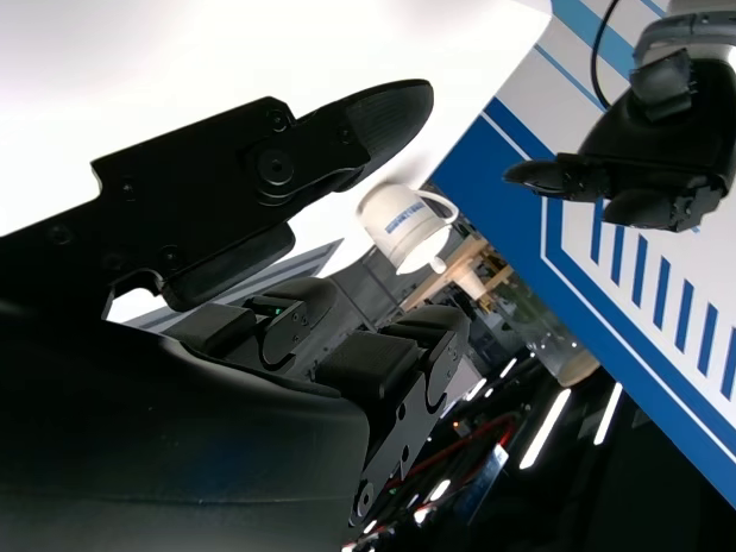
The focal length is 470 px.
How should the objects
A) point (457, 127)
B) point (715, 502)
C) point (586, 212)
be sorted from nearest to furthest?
point (457, 127)
point (586, 212)
point (715, 502)

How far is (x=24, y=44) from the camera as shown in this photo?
18.5 cm

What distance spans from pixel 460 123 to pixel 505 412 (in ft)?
15.372

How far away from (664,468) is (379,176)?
3.214m

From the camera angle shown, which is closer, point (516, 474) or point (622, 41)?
point (622, 41)

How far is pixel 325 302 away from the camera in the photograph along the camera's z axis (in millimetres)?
150

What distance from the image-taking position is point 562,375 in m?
1.398

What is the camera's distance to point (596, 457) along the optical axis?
3.363m

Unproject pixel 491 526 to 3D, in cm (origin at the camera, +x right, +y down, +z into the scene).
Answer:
(94.0, 190.4, 350.6)

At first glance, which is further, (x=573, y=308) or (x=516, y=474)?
(x=516, y=474)

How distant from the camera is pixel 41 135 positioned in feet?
0.721

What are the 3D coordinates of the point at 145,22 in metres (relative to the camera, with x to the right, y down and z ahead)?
(-0.100, -0.115, 0.211)

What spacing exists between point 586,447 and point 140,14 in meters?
4.031

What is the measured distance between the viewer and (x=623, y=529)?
2685 millimetres

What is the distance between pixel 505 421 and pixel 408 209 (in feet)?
14.725

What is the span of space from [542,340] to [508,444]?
321.8 cm

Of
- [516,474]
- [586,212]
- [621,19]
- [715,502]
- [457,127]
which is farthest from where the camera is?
[516,474]

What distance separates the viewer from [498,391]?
498.5 centimetres

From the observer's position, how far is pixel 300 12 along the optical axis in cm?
27.0

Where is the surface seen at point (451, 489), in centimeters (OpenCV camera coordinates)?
(75.2, 193.0, 418.9)

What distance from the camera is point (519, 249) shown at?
1182mm

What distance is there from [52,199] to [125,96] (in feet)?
0.239

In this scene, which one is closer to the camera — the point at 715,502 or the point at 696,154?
the point at 696,154
